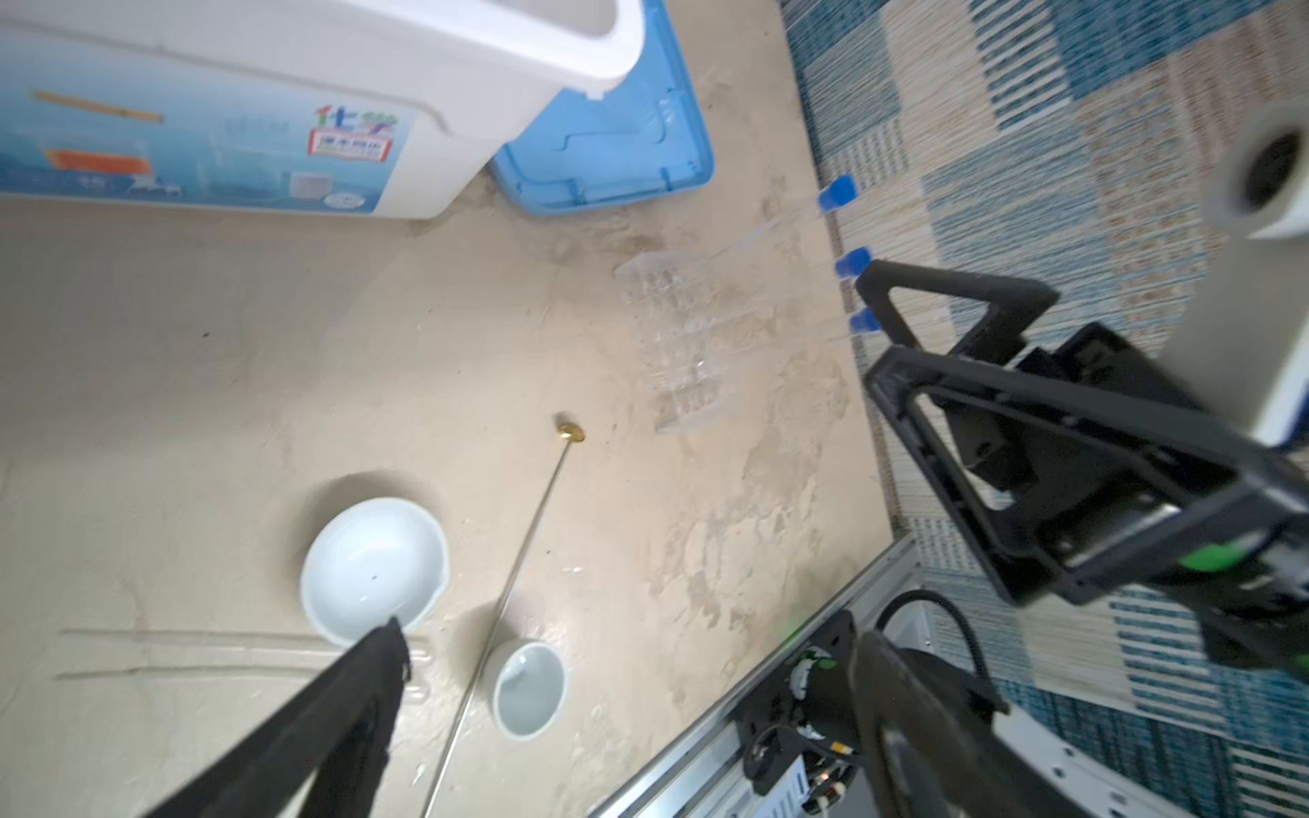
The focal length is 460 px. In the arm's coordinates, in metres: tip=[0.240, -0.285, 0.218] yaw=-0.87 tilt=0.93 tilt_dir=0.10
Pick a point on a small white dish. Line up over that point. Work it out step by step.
Small white dish: at (375, 574)
Spot straight below the gripper: (396, 576)
Error right in the image ≈ -0.011 m
Error up in the image ≈ 0.001 m
Image right, in the arm's axes = (cos(yaw), sin(yaw)) = (cos(-0.87), sin(-0.87)) = (0.645, -0.764)
Image up, in the arm's axes = (-sin(yaw), cos(yaw)) = (0.764, 0.645)
Move = error right × image right + error up × image up = -0.011 × (0.645, -0.764) + 0.001 × (0.764, 0.645) = (-0.006, 0.009) m
Target = tip + move = (0.240, -0.285) + (-0.006, 0.009) = (0.234, -0.276) m
Length of the move = √((-0.006)² + 0.009²) = 0.011 m
Lined up to begin with (within 0.02 m)? 0.011 < 0.02, so yes
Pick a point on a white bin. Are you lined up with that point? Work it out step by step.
White bin: at (311, 106)
Spot straight below the gripper: (396, 576)
Error right in the image ≈ -0.069 m
Error up in the image ≈ 0.158 m
Image right, in the arm's axes = (cos(yaw), sin(yaw)) = (cos(-0.87), sin(-0.87)) = (0.645, -0.764)
Image up, in the arm's axes = (-sin(yaw), cos(yaw)) = (0.764, 0.645)
Move = error right × image right + error up × image up = -0.069 × (0.645, -0.764) + 0.158 × (0.764, 0.645) = (0.076, 0.155) m
Target = tip + move = (0.240, -0.285) + (0.076, 0.155) = (0.316, -0.130) m
Length of the move = √(0.076² + 0.155²) = 0.173 m
Lined up (within 0.02 m)? 0.173 ≥ 0.02, so no
